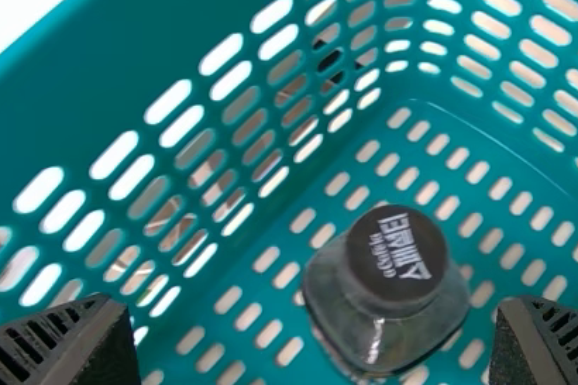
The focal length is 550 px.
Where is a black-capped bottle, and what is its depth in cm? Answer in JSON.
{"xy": [386, 298], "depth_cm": 19.5}
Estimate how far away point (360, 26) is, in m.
0.333
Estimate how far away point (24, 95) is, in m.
0.189
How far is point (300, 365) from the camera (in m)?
0.353
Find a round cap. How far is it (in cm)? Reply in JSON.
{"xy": [396, 248], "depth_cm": 20.1}
